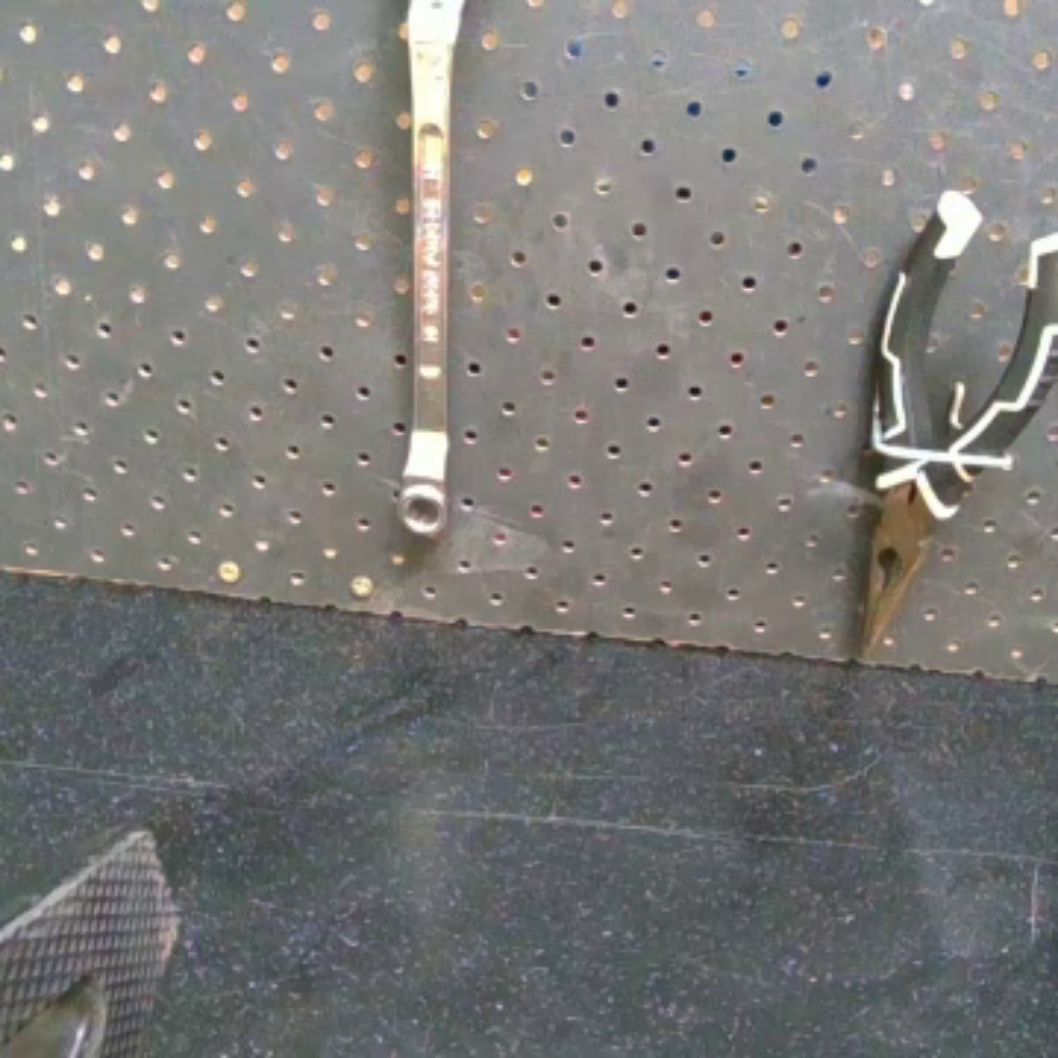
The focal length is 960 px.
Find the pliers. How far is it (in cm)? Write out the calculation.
Location: (933, 451)
Opposite edges: (873, 402), (1009, 457)
Apparent span = sqrt((1009 - 873)^2 + (457 - 402)^2) = 147 px
Real span: about 4.9 cm
Depth = focal length * real span / apparent span = 960 * 4.9 / 147 = 32.0 cm
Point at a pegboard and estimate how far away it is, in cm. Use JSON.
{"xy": [45, 218], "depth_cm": 31.7}
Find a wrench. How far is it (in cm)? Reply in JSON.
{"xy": [430, 509], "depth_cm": 35.2}
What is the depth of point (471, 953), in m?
0.256
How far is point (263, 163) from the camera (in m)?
0.308
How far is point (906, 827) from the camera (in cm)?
30.9
